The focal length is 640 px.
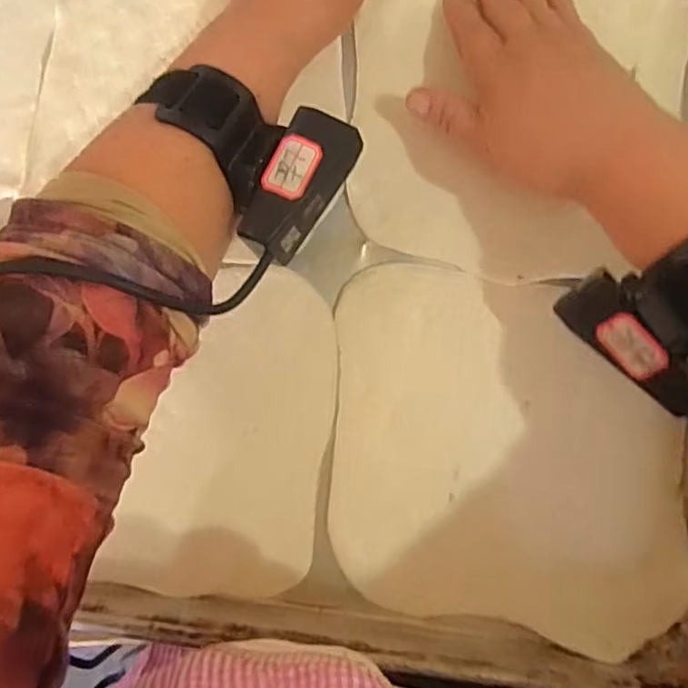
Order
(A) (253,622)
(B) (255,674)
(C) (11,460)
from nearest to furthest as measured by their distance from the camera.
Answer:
(C) (11,460), (B) (255,674), (A) (253,622)

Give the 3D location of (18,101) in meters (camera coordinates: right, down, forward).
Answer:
(-0.201, -0.149, 0.357)

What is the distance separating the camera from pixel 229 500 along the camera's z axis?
380 millimetres

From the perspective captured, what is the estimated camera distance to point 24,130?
0.359 m

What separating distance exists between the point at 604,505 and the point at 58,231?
310 mm

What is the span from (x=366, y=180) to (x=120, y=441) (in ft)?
0.639

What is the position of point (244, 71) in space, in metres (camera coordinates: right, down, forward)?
(-0.047, -0.127, 0.277)

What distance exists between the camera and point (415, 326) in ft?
1.223

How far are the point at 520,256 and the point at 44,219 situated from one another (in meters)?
0.247

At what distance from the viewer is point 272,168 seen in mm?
275

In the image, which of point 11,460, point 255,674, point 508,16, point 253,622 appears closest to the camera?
point 11,460

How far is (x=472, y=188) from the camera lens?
1.186 feet

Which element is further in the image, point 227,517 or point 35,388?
point 227,517

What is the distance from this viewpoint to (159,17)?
35.3 cm

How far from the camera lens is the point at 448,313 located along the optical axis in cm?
37.1

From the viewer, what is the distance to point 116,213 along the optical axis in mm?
237

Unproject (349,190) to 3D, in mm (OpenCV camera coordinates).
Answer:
(2, -90, 362)

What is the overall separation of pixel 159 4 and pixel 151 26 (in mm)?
15

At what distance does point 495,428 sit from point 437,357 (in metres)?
0.048

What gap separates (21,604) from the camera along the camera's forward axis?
20.3cm

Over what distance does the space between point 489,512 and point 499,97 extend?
0.725ft

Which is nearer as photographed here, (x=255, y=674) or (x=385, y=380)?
(x=255, y=674)

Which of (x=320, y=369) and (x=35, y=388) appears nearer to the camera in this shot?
(x=35, y=388)
